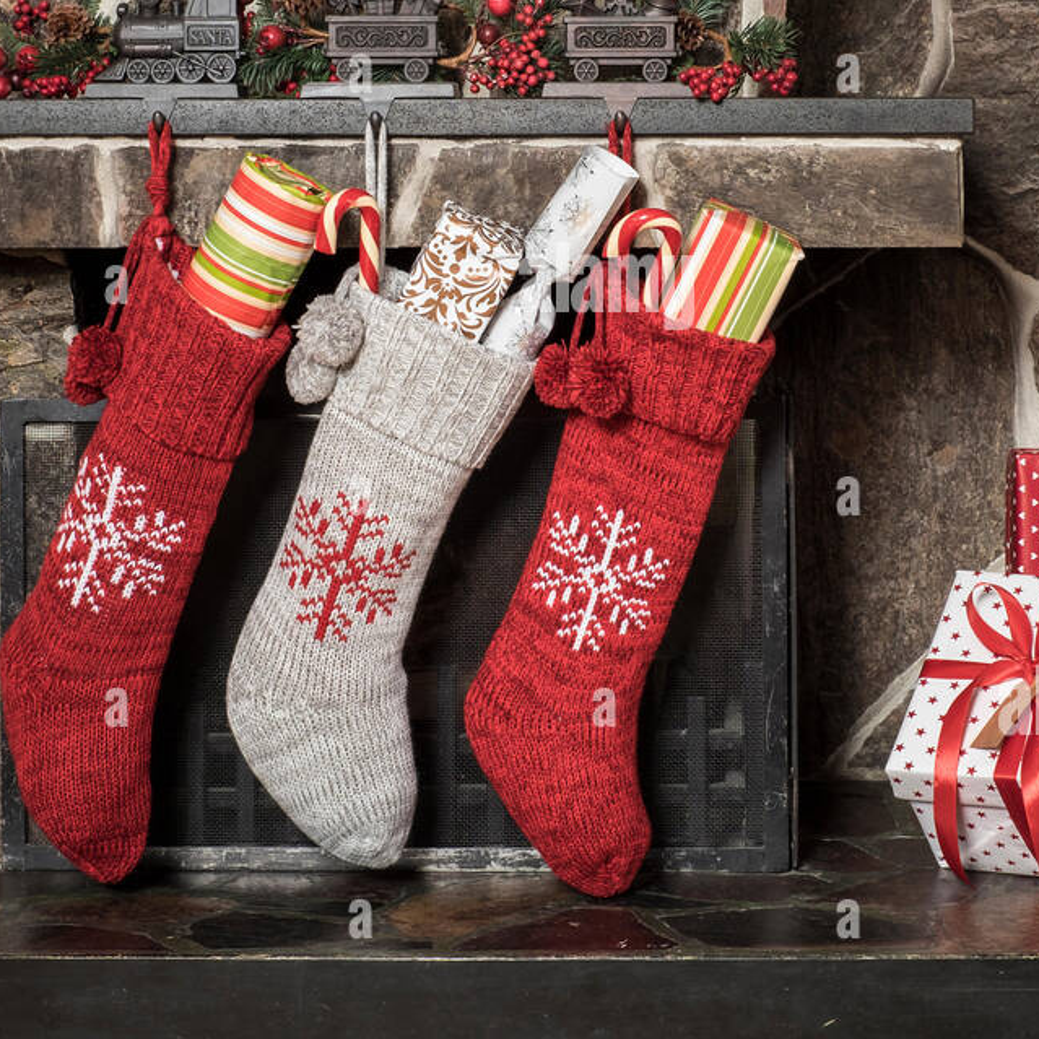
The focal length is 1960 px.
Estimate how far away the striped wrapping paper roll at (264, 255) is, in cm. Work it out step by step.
Opposite edges: (296, 170), (219, 320)
Physical span ≈ 15.6 cm
Apparent span = √((296 - 219)² + (320 - 170)²) = 169 px
Distance from the camera = focal length · physical span / apparent span = 1960 · 15.6 / 169 = 180.9 cm
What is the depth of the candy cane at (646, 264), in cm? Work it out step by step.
Opposite edges: (651, 206), (650, 310)
Physical span ≈ 9.8 cm
Apparent span = √((651 - 650)² + (310 - 206)²) = 104 px
Distance from the camera = focal length · physical span / apparent span = 1960 · 9.8 / 104 = 184.7 cm
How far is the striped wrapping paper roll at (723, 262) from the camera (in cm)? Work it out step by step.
Opposite edges: (756, 217), (701, 332)
Physical span ≈ 11.8 cm
Apparent span = √((756 - 701)² + (332 - 217)²) = 127 px
Distance from the camera = focal length · physical span / apparent span = 1960 · 11.8 / 127 = 182.1 cm
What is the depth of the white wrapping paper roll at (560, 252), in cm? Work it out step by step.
Opposite edges: (612, 152), (497, 352)
Physical span ≈ 21.7 cm
Apparent span = √((612 - 497)² + (352 - 152)²) = 231 px
Distance from the camera = focal length · physical span / apparent span = 1960 · 21.7 / 231 = 184.1 cm
